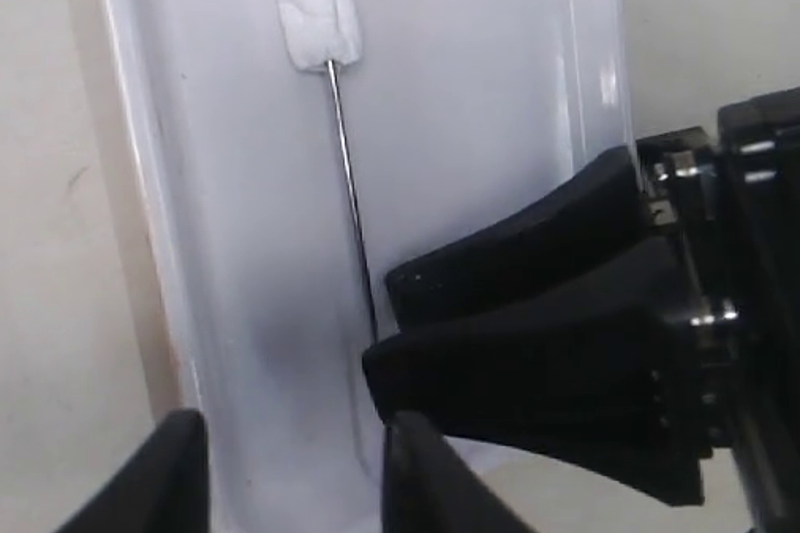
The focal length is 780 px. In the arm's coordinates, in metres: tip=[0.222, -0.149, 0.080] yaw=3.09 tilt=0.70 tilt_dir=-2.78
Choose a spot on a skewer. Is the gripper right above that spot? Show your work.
Skewer: pixel (351, 182)
Going straight down, the gripper lands at: (88, 365)
Gap right in the image ≈ 0.079 m
Gap up in the image ≈ 0.043 m
Image right, in the arm's axes = (cos(yaw), sin(yaw)) = (cos(3.09), sin(3.09)) = (-0.999, 0.052)
Image up, in the arm's axes = (-sin(yaw), cos(yaw)) = (-0.052, -0.999)
Move = gap right · image right + gap up · image up = 0.079 · (-0.999, 0.052) + 0.043 · (-0.052, -0.999) = (-0.081, -0.039) m
Target = tip + move = (0.222, -0.149) + (-0.081, -0.039) = (0.141, -0.188) m
Distance to move = √((-0.081)² + (-0.039)²) = 0.090 m
Lined up (within 0.02 m)? 0.090 ≥ 0.02, so no
